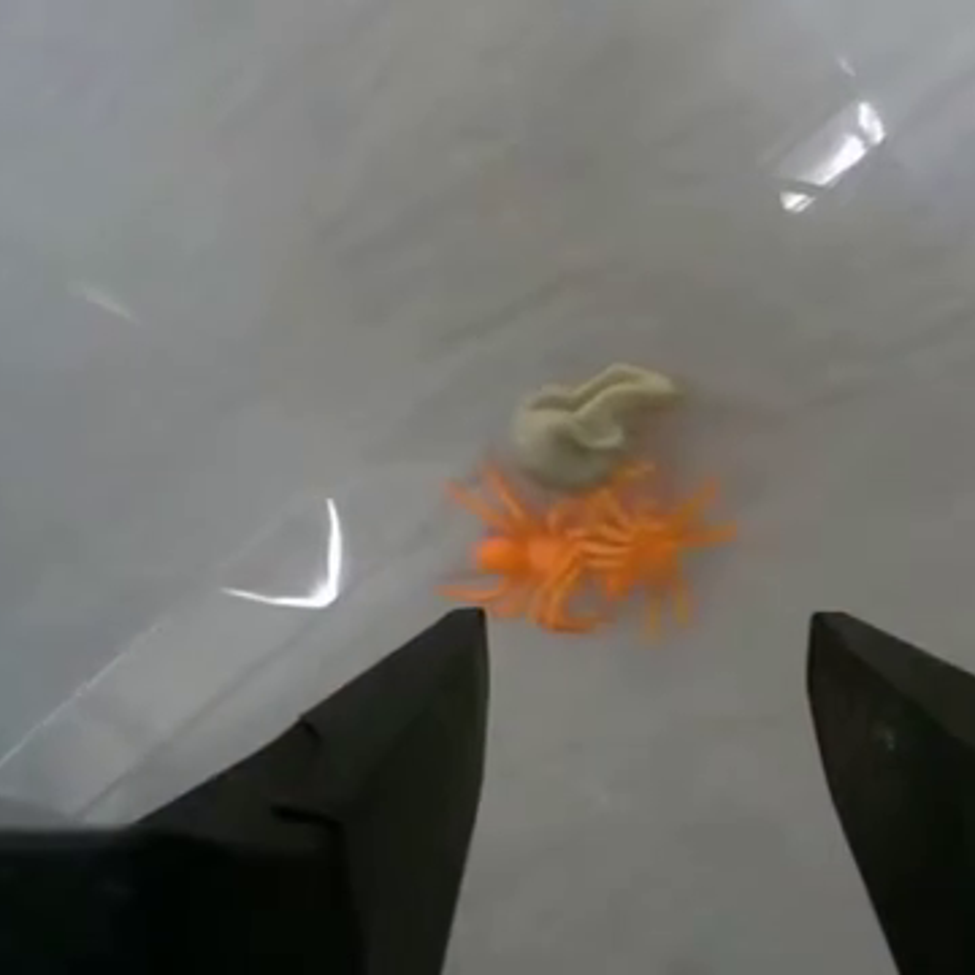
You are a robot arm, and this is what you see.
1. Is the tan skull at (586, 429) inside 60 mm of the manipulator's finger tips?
Yes.
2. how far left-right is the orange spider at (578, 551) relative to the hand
Left by 9 mm.
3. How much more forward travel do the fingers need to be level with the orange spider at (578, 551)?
Approx. 38 mm.
